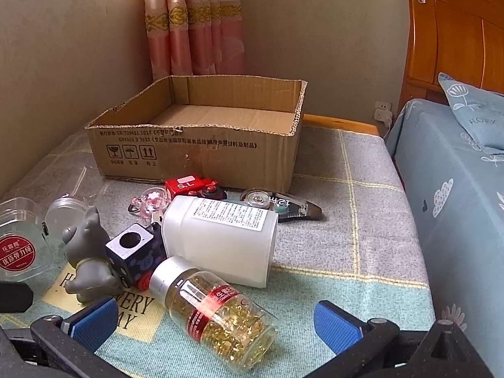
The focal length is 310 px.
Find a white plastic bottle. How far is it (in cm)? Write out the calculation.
Pixel: (222, 236)
Endpoints: (162, 228), (273, 250)
Span in pixels = √((273 - 162)² + (250 - 228)²) = 113 px
True span ≈ 8.4 cm
Distance = focal length · true span / span in pixels = 310 · 8.4 / 113 = 23.0 cm
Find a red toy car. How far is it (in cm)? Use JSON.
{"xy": [190, 187], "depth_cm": 31.3}
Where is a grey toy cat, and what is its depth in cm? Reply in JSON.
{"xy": [90, 253], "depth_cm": 23.6}
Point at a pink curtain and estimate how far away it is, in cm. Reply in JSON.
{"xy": [190, 12], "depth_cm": 66.9}
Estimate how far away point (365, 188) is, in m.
0.346
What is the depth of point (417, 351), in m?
0.064
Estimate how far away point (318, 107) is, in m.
1.333
